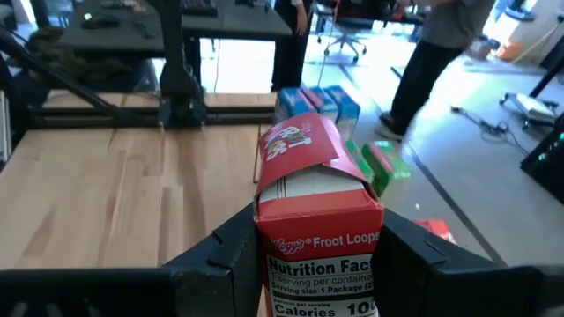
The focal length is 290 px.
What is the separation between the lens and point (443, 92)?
3307 millimetres

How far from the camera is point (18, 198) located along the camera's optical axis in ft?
1.830

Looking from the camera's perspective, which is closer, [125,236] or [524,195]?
[125,236]

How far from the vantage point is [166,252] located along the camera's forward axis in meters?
0.527

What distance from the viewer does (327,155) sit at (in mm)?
90

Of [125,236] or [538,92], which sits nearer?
[125,236]

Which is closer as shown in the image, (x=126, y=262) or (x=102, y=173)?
(x=126, y=262)

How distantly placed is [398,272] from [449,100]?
3667 mm

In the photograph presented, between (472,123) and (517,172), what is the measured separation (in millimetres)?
690

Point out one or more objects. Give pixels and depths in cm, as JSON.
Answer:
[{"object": "nutrition panel", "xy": [318, 282], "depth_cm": 8.5}]

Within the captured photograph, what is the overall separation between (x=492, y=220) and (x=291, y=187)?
2324 mm

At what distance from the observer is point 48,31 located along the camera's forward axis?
1.362 meters

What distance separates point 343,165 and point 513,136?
11.480ft

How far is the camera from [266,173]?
9.3 centimetres

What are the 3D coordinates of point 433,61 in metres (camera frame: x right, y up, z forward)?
(0.952, 0.635, 1.850)

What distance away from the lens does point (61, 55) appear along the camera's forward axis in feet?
4.110

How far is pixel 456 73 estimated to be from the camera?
3857mm

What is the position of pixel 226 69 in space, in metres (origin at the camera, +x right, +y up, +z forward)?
(-0.594, 0.868, 2.765)
